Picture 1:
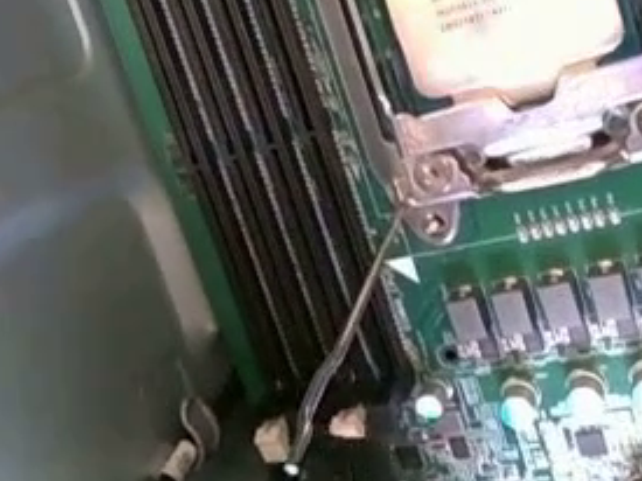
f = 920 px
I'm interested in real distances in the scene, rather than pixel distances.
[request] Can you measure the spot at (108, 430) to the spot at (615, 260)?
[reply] ~11.5 cm
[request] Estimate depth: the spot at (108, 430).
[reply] ~19.8 cm
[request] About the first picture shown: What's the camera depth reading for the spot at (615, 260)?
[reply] ~19.8 cm
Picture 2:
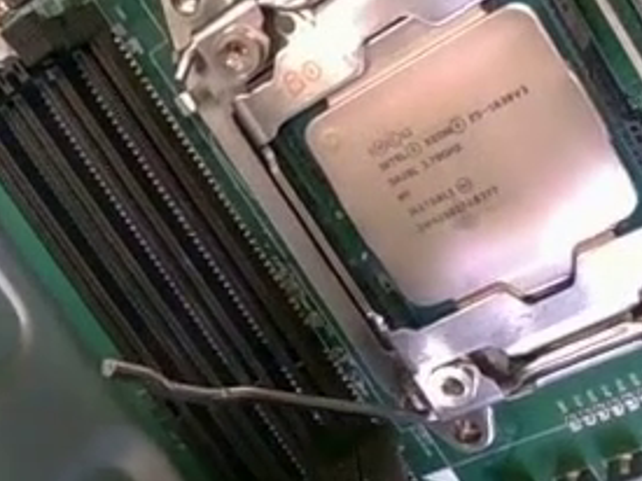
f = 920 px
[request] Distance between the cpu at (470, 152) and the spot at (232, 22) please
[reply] ~4.5 cm
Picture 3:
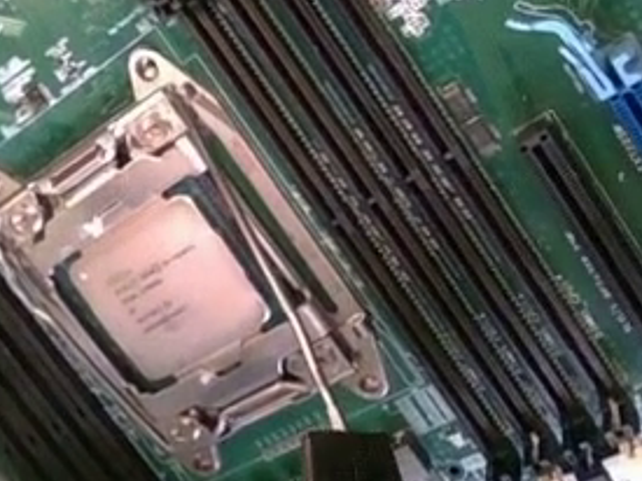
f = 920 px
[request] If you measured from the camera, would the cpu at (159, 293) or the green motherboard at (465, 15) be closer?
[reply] the green motherboard
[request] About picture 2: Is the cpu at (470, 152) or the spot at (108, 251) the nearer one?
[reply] the cpu at (470, 152)
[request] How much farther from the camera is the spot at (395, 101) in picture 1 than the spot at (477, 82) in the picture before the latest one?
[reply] 5.6 cm
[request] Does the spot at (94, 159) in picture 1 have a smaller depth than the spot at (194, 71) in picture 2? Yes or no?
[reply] no
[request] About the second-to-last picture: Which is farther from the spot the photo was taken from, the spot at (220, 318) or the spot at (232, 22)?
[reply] the spot at (220, 318)
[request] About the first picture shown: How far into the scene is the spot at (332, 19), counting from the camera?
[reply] ~19.9 cm
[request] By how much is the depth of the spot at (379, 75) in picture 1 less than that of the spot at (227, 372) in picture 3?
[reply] 3.9 cm
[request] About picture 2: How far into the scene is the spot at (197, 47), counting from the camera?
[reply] ~15.6 cm
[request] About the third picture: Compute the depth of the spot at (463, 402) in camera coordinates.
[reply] ~22.4 cm
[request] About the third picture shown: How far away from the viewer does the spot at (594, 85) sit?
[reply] ~18.0 cm
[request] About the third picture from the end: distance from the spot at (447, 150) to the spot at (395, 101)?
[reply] ~1.5 cm
